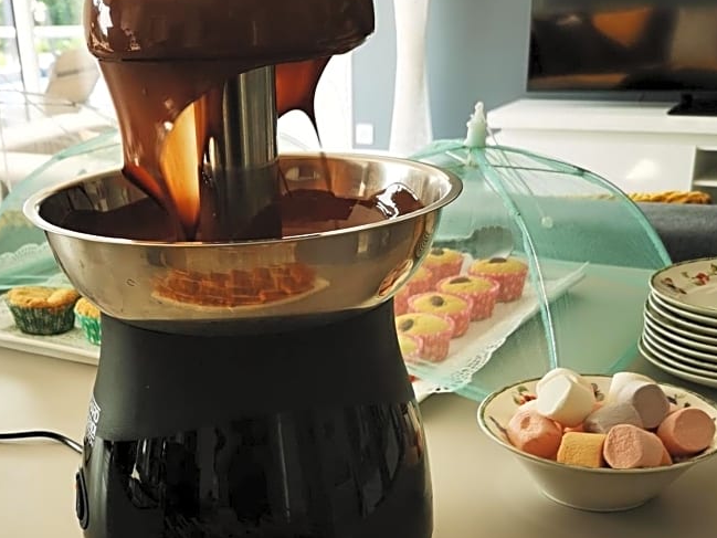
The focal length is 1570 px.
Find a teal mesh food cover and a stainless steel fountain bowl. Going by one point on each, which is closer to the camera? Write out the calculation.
Teal mesh food cover: pixel (524, 271), depth ≈ 111.6 cm
Stainless steel fountain bowl: pixel (252, 262), depth ≈ 72.2 cm
Compare the depths: 72.2 < 111.6
Closer: stainless steel fountain bowl
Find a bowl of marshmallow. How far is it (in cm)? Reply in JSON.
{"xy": [604, 435], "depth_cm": 90.5}
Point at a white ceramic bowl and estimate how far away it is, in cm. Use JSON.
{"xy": [598, 480], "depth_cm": 90.0}
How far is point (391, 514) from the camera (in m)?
0.805
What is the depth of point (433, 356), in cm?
108.3
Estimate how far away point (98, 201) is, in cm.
84.3
